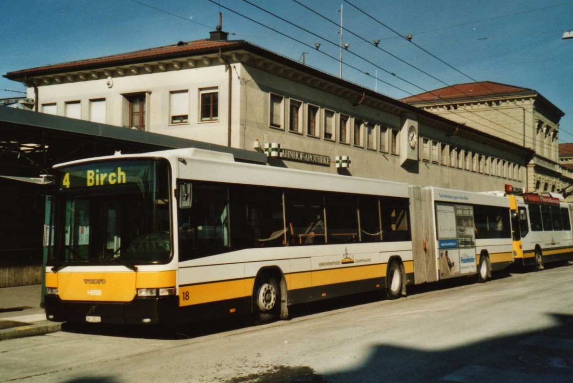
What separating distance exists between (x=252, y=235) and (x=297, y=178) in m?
1.92

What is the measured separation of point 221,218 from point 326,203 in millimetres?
3555

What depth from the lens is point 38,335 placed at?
1020 cm

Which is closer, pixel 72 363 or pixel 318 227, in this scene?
pixel 72 363

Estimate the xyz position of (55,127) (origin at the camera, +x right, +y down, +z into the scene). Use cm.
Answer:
(-518, -143, 1397)

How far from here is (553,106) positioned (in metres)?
68.0

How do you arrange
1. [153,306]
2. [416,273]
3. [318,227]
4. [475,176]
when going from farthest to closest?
1. [475,176]
2. [416,273]
3. [318,227]
4. [153,306]

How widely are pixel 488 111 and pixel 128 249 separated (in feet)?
193

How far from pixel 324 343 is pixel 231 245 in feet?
8.51

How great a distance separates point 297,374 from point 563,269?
2542cm

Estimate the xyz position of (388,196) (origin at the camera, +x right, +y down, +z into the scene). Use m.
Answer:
(2.64, 0.12, 16.05)

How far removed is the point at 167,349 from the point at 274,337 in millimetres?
1691

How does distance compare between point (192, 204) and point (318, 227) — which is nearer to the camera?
point (192, 204)

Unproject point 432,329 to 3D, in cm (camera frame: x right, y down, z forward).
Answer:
(237, 224, 1009)

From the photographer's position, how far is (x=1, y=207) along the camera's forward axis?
1778cm

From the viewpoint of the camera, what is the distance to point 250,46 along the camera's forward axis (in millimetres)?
24782

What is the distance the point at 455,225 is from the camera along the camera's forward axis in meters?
19.4

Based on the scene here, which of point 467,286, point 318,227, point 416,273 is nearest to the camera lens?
point 318,227

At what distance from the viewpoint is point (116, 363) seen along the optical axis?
25.7 ft

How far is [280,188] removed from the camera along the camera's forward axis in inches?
475

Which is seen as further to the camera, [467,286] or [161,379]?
[467,286]

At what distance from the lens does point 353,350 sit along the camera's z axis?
27.1 feet

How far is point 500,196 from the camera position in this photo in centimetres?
2397
